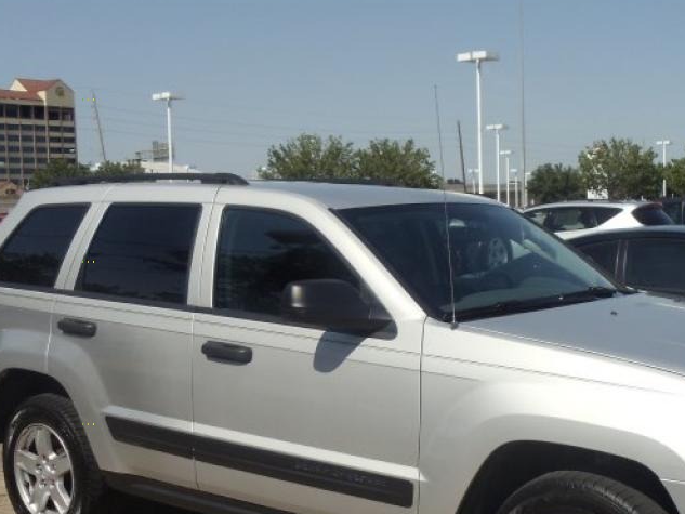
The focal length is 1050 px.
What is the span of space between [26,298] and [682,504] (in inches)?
140

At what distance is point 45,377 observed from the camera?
5.45 meters

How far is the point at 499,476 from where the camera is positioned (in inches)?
151

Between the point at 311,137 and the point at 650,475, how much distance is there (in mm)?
43389

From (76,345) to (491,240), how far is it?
2067 millimetres

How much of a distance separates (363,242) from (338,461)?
0.89m

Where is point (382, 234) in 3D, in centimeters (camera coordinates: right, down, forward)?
(17, -10, 443)

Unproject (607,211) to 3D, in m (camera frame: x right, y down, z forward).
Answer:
(3.61, -0.62, 14.08)

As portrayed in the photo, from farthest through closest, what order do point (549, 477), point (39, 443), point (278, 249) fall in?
point (39, 443), point (278, 249), point (549, 477)

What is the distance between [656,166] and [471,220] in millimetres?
53176

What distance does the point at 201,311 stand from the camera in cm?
467

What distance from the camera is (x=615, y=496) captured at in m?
3.41

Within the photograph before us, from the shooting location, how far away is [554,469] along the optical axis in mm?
3716

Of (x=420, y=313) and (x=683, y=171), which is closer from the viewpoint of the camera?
(x=420, y=313)

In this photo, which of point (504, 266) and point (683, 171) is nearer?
point (504, 266)

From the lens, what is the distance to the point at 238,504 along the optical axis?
4.52 metres

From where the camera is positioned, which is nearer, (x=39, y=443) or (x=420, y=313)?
(x=420, y=313)

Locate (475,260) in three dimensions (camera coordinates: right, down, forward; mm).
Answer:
(582, 14, 4550)

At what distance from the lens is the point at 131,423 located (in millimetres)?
4863

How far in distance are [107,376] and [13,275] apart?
1050 mm

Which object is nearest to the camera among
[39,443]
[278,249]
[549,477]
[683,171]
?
[549,477]

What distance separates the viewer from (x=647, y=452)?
10.9 feet

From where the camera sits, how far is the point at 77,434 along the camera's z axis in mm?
5154
